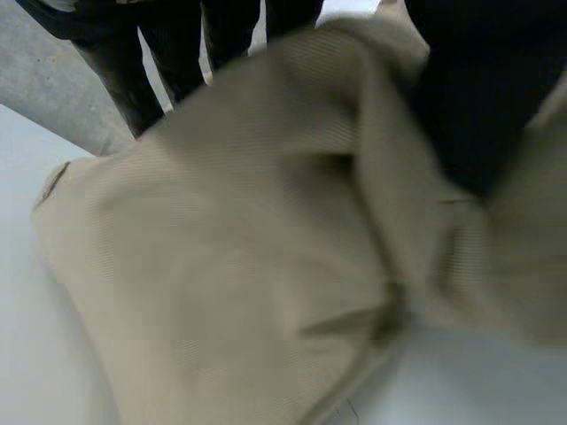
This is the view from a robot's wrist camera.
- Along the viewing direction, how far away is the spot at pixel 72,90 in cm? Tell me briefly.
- Looks like 44.7 centimetres.
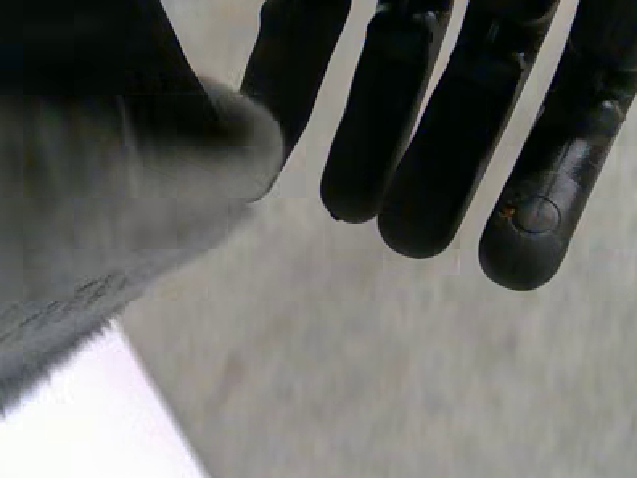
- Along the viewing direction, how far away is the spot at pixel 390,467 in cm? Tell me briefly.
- Looks like 70.6 centimetres.
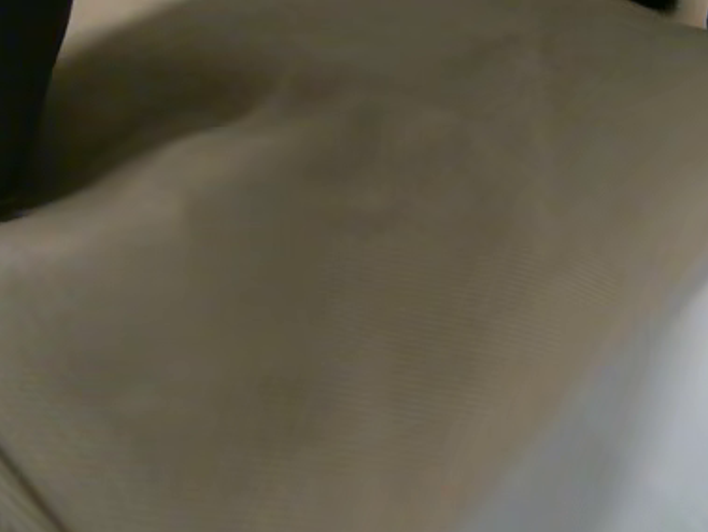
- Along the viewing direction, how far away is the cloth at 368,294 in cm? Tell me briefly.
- Looks like 13.1 centimetres.
